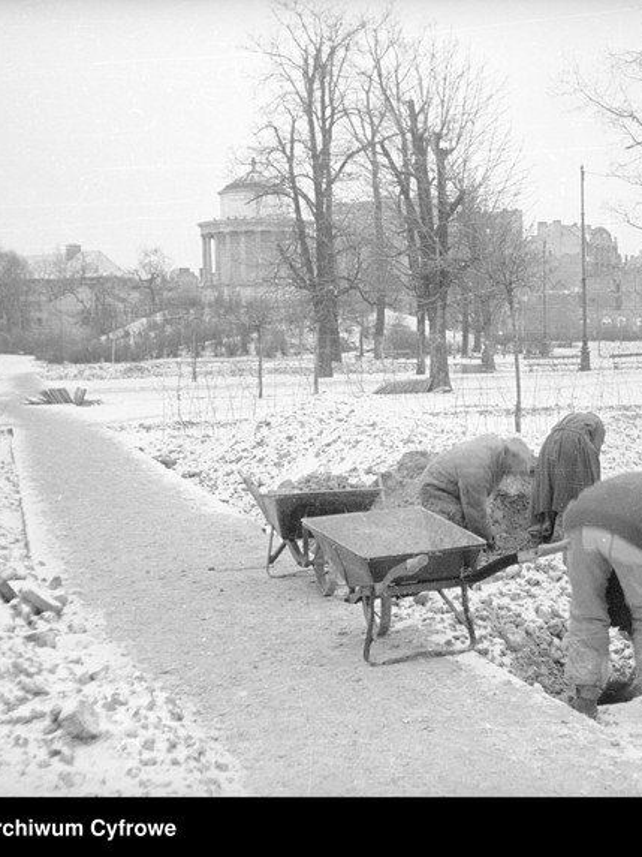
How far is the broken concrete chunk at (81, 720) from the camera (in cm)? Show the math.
Edge pixels: (54, 720), (99, 720)
True size ≈ 18.9 cm
Size in pixels = 99 - 54 = 45 px
Focal length ≈ 930 px
Distance from the camera = focal length × true size / size in pixels = 930 × 18.9 / 45 = 390.6 cm
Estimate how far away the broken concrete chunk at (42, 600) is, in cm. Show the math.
Edge pixels: (19, 588), (60, 614)
True size ≈ 29.9 cm
Size in pixels = √((60 - 19)² + (614 - 588)²) = 49 px
Distance from the camera = focal length × true size / size in pixels = 930 × 29.9 / 49 = 567.5 cm
